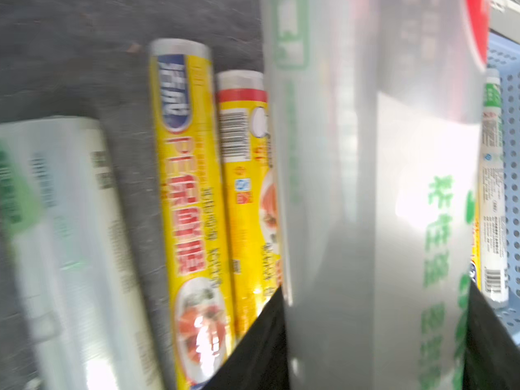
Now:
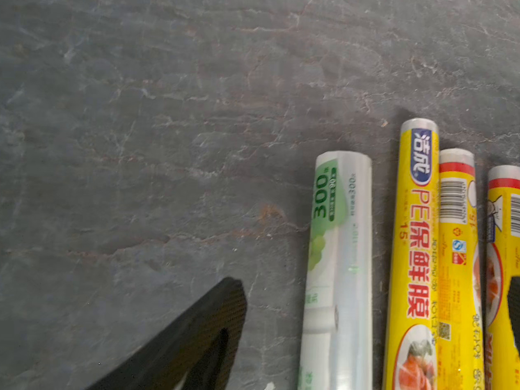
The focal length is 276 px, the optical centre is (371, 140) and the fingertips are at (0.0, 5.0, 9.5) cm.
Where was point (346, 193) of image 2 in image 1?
[31, 182]
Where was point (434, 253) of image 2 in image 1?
[207, 203]
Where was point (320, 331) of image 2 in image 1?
[43, 339]
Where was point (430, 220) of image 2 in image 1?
[196, 170]
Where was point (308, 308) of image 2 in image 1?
[25, 320]
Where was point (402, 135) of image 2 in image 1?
[149, 66]
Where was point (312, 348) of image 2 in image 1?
[41, 356]
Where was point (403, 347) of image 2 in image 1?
[178, 303]
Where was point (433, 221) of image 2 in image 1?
[203, 169]
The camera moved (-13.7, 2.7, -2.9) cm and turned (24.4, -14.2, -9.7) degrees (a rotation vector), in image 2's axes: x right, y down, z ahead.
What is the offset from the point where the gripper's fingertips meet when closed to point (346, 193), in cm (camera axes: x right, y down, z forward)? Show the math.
In image 1: (31, 182)
Lens distortion: small
With the camera's turn undone = (31, 182) rotated by (-24.4, 14.2, 9.7) degrees = (131, 242)
Shift in x = 131 - 346 = -215 px
Pixels from centre = 131 - 371 = -240 px
Depth = (focal length * move right - pixels from centre * move ahead) / shift = (276 * (-13.7) - (-240) * (-2.9)) / (-215) = (-3781.2 - 696) / (-215) = -4477.2 / (-215) = 20.8 cm
Right of the camera ~ -1.9 cm
Down from the camera ~ 3.8 cm
Offset = (right, down, depth) - fingertips = (-1.9, 3.8, 20.8) - (0.0, 5.0, 9.5) = (-1.9, -1.2, 11.3) cm
Between the fingers? no
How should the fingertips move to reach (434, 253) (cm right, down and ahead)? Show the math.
In image 1: (207, 203)
Lens distortion: small
With the camera's turn undone = (207, 203) rotated by (-24.4, 14.2, 9.7) degrees = (251, 304)
Shift in x = 251 - 434 = -183 px
Pixels from centre = 251 - 371 = -120 px
Depth = (focal length * move right - pixels from centre * move ahead) / shift = (276 * (-13.7) - (-120) * (-2.9)) / (-183) = (-3781.2 - 348) / (-183) = -4129.2 / (-183) = 22.6 cm
Right of the camera ~ 5.1 cm
Down from the camera ~ 8.7 cm
Offset = (right, down, depth) - fingertips = (5.1, 8.7, 22.6) - (0.0, 5.0, 9.5) = (5.1, 3.7, 13.1) cm
Between the fingers? no
